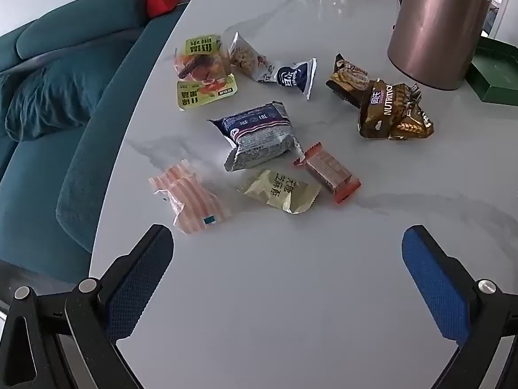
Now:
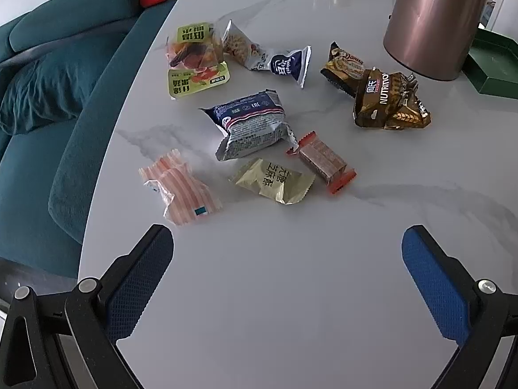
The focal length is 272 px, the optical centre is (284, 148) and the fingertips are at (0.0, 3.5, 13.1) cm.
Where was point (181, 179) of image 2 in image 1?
[191, 189]
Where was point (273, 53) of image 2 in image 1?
[279, 65]
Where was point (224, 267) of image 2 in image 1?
[232, 273]
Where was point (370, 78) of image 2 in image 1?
[375, 89]
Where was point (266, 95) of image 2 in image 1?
[273, 107]
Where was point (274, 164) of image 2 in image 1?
[281, 175]
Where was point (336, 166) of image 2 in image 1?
[342, 176]
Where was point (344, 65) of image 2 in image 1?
[349, 76]
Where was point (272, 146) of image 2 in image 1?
[279, 157]
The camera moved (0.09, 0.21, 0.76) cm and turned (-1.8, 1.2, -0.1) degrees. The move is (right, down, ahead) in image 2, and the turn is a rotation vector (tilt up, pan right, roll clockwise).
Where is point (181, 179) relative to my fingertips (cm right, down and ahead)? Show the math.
In image 1: (191, 189)
Lens distortion: small
With the camera's turn undone = (191, 189) rotated by (1.8, -1.2, 0.1) degrees = (185, 180)
Parallax in x = 185 - 181 = 4 px, too small to triangulate
Estimated depth ≈ 21.4 cm
Right of the camera ≈ -8.6 cm
Down from the camera ≈ 2.6 cm
From the fingertips = (right, down, depth) - fingertips = (-8.6, 2.6, 21.4) - (0.0, 3.5, 13.1) = (-8.6, -0.9, 8.3) cm
Would the fingertips close on that exact spot? no
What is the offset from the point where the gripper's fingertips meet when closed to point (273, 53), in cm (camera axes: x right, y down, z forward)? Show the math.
In image 1: (279, 65)
Lens distortion: small
With the camera's turn undone = (279, 65) rotated by (1.8, -1.2, 0.1) degrees = (273, 55)
Parallax in y = 55 - 53 = 2 px, too small to triangulate
Estimated depth ≈ 32.7 cm
Right of the camera ≈ -1.4 cm
Down from the camera ≈ -11.9 cm
From the fingertips = (right, down, depth) - fingertips = (-1.4, -11.9, 32.7) - (0.0, 3.5, 13.1) = (-1.4, -15.4, 19.6) cm
Would the fingertips close on that exact spot? no
